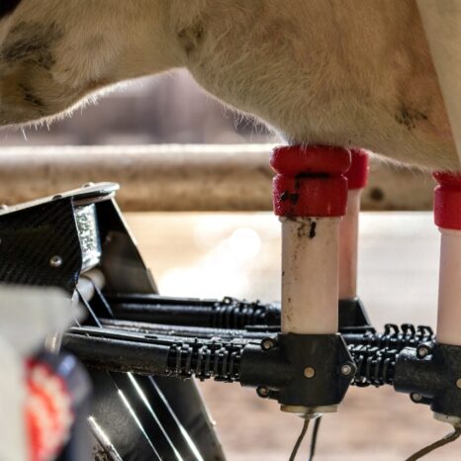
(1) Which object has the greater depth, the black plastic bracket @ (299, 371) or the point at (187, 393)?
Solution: The point at (187, 393).
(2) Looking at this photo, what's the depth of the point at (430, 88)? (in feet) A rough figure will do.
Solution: ~5 ft.
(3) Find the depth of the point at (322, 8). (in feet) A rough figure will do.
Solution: ~5 ft.
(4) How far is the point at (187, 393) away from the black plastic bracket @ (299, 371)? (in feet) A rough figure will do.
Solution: ~1 ft.
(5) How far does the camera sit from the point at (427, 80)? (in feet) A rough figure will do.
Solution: ~5 ft.
